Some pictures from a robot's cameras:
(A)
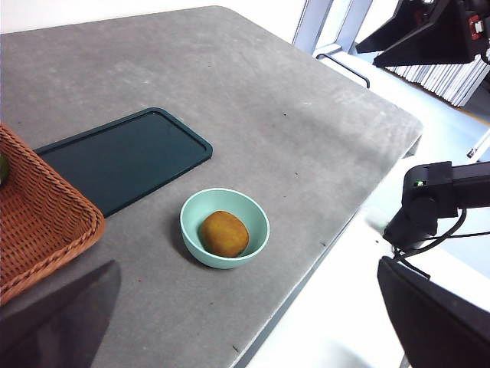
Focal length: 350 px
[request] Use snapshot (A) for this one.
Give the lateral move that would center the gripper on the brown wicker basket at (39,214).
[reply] Just about 26.9 centimeters left.
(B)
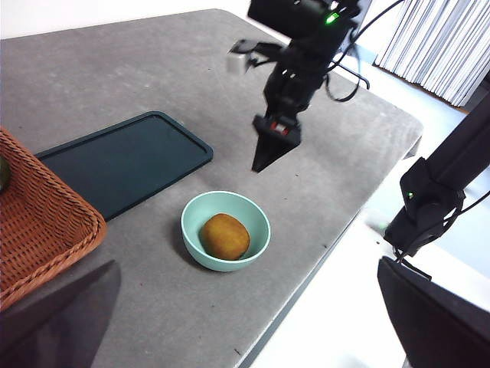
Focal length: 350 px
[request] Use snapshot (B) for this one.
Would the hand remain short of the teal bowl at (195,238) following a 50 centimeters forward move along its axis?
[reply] no
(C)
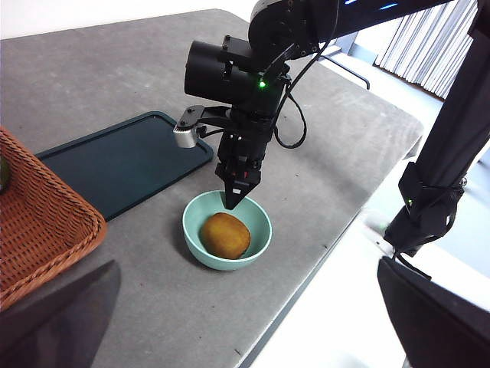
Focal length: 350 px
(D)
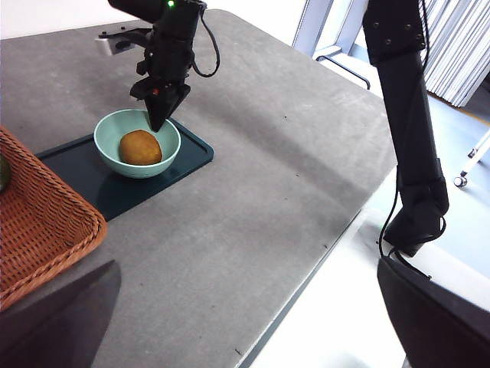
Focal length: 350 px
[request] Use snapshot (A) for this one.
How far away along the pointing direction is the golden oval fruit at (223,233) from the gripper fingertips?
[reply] 30.3 centimeters ahead.
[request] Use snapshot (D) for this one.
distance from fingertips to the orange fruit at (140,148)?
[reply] 44.3 centimeters away.
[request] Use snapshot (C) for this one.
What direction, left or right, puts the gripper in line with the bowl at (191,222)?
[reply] Left for the bowl at (191,222).
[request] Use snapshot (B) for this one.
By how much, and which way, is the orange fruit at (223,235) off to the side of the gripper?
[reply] Best guess: 3.7 centimeters left.
